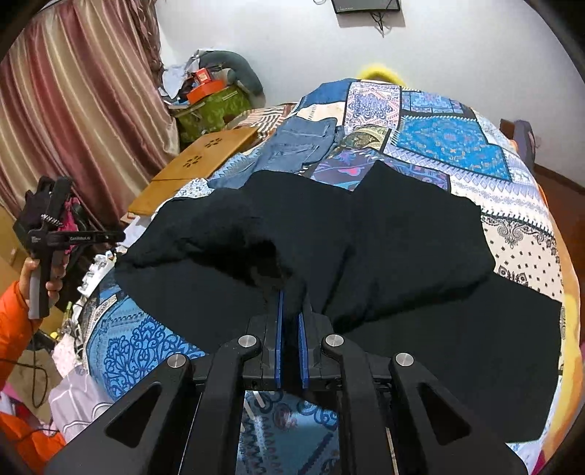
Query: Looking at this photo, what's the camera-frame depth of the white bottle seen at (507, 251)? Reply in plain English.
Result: I can't answer that: there isn't a white bottle in the photo.
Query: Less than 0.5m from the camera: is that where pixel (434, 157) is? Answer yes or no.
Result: Yes
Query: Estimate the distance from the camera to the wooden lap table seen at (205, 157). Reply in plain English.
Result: Roughly 0.727m.
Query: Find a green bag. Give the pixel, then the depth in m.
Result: (212, 110), 1.290m
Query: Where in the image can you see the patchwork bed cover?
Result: (457, 139)
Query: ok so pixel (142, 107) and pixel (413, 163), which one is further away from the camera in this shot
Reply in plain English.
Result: Pixel (142, 107) is deeper.
